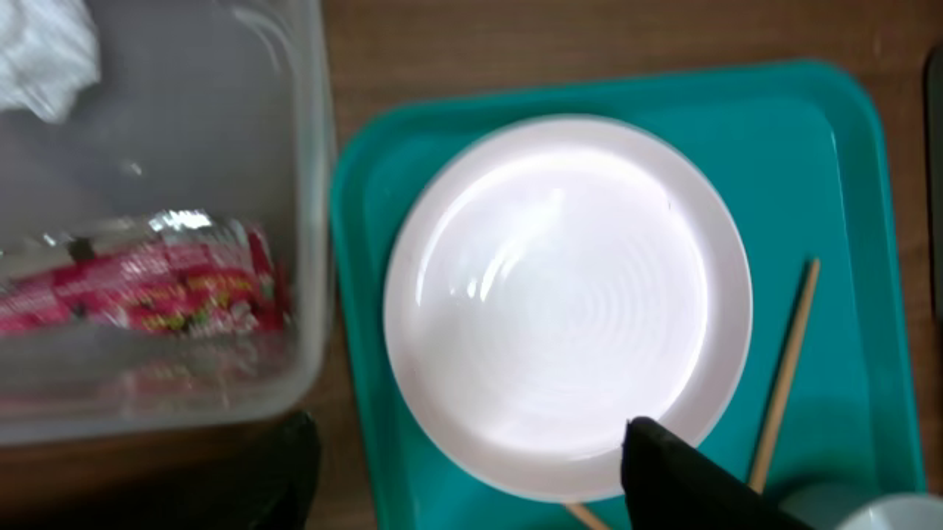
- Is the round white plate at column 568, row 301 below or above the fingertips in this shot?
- above
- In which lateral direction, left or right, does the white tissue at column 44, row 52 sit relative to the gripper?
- left
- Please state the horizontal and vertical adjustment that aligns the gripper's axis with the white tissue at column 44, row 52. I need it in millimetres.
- left: 188 millimetres; up: 65 millimetres
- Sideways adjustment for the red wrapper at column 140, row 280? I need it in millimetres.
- left: 134 millimetres
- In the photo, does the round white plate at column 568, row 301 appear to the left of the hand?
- nope
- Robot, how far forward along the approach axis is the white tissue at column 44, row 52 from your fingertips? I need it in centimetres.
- 15.8 centimetres
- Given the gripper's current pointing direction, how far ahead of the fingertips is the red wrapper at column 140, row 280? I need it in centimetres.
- 9.9 centimetres
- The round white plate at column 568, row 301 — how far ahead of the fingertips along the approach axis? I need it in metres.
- 0.145 metres
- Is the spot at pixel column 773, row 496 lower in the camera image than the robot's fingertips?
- yep
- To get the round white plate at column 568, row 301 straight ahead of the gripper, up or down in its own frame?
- down
